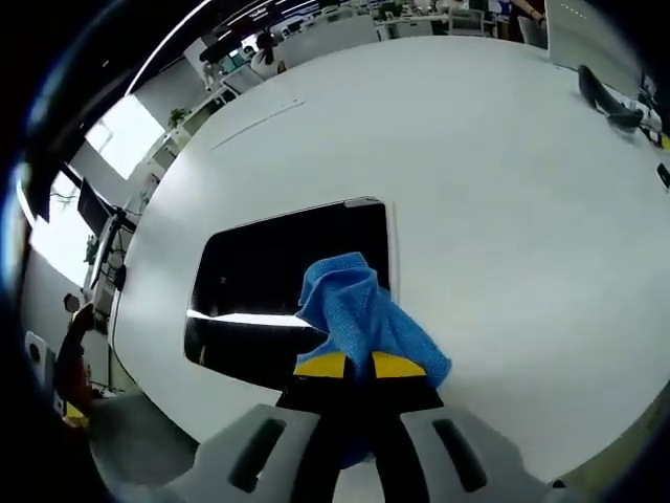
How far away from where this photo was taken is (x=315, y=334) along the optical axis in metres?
0.143

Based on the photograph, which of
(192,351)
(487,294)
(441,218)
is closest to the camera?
(487,294)

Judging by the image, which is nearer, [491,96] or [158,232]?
[491,96]

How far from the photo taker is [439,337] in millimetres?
121

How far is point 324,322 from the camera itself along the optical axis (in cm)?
11.2

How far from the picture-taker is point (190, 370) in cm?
17.0

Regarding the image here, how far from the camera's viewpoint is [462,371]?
0.107 m

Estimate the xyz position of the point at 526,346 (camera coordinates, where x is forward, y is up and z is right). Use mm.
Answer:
(97, -59, 115)

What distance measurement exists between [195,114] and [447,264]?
442.3 cm

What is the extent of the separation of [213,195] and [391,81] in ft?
1.215

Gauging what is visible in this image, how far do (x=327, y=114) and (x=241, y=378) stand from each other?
1.180 ft

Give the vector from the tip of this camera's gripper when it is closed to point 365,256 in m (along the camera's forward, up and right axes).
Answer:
(0.030, 0.054, 0.002)

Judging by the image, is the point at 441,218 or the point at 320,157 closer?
the point at 441,218

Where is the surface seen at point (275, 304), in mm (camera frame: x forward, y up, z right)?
(166, -39, -56)

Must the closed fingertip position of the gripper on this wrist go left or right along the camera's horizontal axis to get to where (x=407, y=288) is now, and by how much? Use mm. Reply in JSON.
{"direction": "right", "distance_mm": 29}

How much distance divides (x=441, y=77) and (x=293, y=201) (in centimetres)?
35.1

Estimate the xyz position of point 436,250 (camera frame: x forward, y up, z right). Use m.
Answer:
(0.146, 0.003, 0.062)

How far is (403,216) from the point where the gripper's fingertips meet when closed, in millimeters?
99

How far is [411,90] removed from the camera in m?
0.264

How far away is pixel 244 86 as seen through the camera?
1486 millimetres

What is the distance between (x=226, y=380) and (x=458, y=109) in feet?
1.301

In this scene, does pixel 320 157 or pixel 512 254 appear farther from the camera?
pixel 320 157

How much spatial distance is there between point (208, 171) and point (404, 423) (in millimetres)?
500

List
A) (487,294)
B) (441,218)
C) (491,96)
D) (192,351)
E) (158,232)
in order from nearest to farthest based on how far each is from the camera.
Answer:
(487,294) < (441,218) < (192,351) < (491,96) < (158,232)

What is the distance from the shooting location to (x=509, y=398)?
86mm

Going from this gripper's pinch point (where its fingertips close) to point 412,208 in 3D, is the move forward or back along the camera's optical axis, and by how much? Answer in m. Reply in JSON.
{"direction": "forward", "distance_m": 0.040}

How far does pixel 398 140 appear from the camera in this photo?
212mm
